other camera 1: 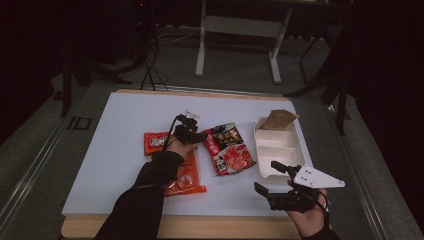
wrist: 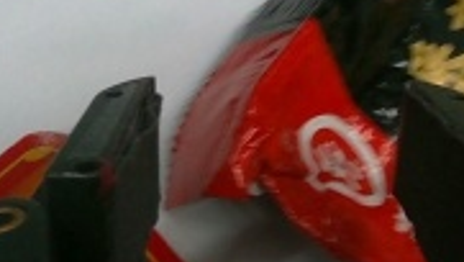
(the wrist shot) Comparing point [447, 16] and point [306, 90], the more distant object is point [447, 16].
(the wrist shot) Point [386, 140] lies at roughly 144 mm from the camera.
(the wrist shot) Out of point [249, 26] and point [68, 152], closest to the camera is point [68, 152].
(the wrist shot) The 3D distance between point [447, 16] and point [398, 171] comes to 83 mm.
